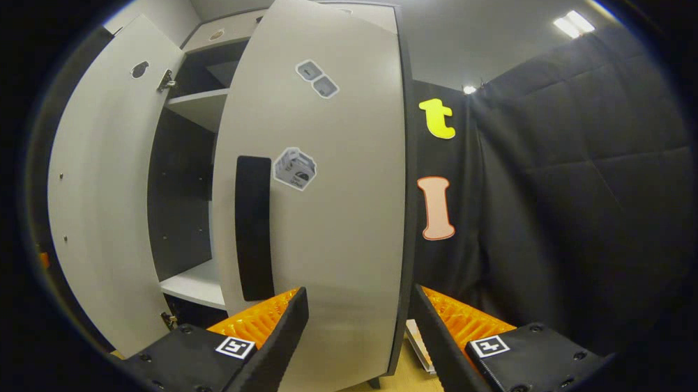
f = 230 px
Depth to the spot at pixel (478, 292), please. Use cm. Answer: 87 centimeters
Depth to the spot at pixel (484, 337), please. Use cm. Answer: 7 centimeters
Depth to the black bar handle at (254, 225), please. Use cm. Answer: 25 centimeters
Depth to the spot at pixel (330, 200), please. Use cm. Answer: 28 centimeters
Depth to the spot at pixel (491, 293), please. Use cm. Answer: 79 centimeters
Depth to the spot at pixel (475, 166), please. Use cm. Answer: 103 centimeters
